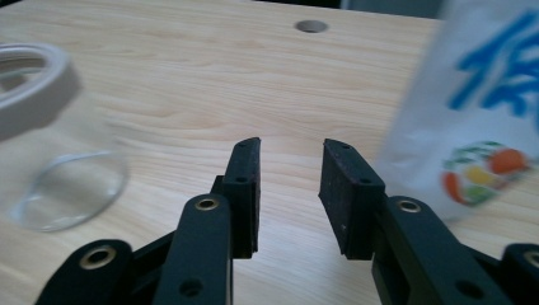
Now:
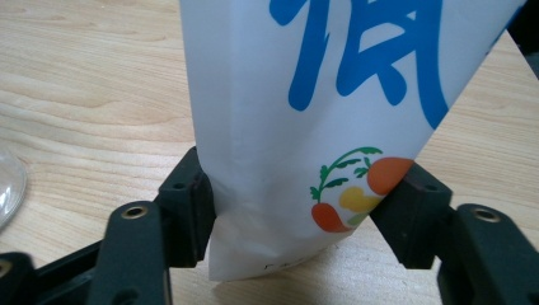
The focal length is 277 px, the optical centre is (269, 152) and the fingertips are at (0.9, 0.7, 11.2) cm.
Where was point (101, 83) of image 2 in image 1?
[166, 99]
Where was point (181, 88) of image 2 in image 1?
[225, 101]
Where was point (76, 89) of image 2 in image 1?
[149, 104]
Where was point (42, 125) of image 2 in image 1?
[129, 130]
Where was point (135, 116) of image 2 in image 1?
[194, 122]
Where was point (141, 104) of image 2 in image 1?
[198, 114]
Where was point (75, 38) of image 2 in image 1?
[142, 66]
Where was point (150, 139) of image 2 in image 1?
[207, 138]
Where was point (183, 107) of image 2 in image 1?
[229, 116]
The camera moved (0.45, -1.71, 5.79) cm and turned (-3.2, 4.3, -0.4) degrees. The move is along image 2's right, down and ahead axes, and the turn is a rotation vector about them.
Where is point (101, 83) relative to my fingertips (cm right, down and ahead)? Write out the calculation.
Same point in image 1: (166, 99)
Lens distortion: small
Without the rotation = (166, 99) rotated by (3.2, -4.3, 0.4) degrees = (141, 80)
Parallax in x = 141 - 101 = 40 px
Pixels from centre = 141 - 269 = -128 px
Depth = (focal length * move right - pixels from centre * move ahead) / parallax = (277 * 0.45 - (-128) * 5.79) / 40 = (124.65 - (-741.12)) / 40 = 865.77 / 40 = 21.6 cm
Right of the camera = (x - centre x) * depth / focal length = (101 - 269) * 21.6 / 277 = -13.1 cm
Down from the camera = (y - centre y) * depth / focal length = (83 - 152) * 21.6 / 277 = -5.4 cm
Offset = (right, down, depth) - fingertips = (-13.1, -5.4, 21.6) - (0.9, 0.7, 11.2) = (-14.0, -6.1, 10.4) cm
If I closed now, would that point be between the fingertips? no
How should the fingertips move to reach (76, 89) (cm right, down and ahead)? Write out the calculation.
Same point in image 1: (149, 104)
Lens distortion: small
Without the rotation = (149, 104) rotated by (3.2, -4.3, 0.4) degrees = (122, 85)
Parallax in x = 122 - 76 = 46 px
Pixels from centre = 122 - 269 = -147 px
Depth = (focal length * move right - pixels from centre * move ahead) / parallax = (277 * 0.45 - (-147) * 5.79) / 46 = (124.65 - (-851.13)) / 46 = 975.78 / 46 = 21.2 cm
Right of the camera = (x - centre x) * depth / focal length = (76 - 269) * 21.2 / 277 = -14.8 cm
Down from the camera = (y - centre y) * depth / focal length = (89 - 152) * 21.2 / 277 = -4.8 cm
Offset = (right, down, depth) - fingertips = (-14.8, -4.8, 21.2) - (0.9, 0.7, 11.2) = (-15.7, -5.5, 10.0) cm
If I closed now, would that point be between the fingertips? no
